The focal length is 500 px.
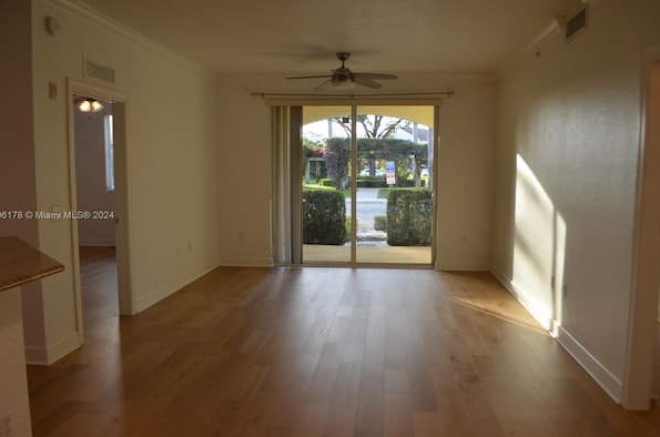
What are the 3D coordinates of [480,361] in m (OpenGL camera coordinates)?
(1.10, -1.04, -3.63)

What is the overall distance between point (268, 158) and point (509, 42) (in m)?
3.42

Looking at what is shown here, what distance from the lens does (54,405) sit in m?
2.93

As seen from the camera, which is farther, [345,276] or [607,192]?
[345,276]

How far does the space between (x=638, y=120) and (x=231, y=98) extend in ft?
17.1

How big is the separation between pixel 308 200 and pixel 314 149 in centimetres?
75

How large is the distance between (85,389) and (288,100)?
459cm

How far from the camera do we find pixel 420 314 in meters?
4.77

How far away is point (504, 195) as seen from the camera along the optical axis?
20.1ft

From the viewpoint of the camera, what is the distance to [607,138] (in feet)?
10.6

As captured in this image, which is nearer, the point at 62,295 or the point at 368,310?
the point at 62,295

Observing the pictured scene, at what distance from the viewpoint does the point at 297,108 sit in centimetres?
692

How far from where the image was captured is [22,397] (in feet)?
6.52

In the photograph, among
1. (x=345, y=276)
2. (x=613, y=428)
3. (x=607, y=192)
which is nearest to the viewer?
(x=613, y=428)

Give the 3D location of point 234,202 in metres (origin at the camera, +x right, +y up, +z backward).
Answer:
(-1.36, 0.23, -7.05)

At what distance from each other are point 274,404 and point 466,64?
185 inches

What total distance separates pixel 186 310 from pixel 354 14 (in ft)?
10.3

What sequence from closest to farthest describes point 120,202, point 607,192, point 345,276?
point 607,192
point 120,202
point 345,276

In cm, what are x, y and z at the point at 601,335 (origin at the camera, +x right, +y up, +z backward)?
(179, -77, -329)

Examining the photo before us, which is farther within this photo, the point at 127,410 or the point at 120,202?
the point at 120,202

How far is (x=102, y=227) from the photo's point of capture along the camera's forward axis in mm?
8822

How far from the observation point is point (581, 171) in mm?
3611

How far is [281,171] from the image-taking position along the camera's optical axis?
7021 millimetres
